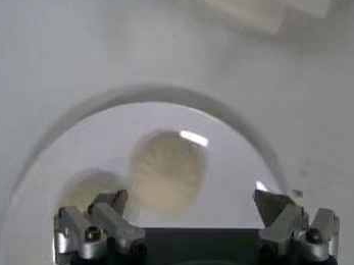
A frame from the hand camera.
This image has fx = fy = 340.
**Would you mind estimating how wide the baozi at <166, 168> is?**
0.086m

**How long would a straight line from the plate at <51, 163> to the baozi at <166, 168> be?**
0.128m

